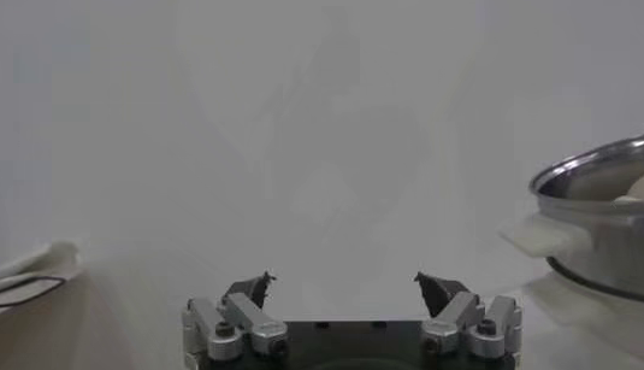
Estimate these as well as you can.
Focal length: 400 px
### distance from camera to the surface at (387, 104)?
24.0 in

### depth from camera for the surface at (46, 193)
24.9 in

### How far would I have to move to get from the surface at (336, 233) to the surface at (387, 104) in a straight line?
8.6 in

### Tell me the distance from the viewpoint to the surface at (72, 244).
24.2 in

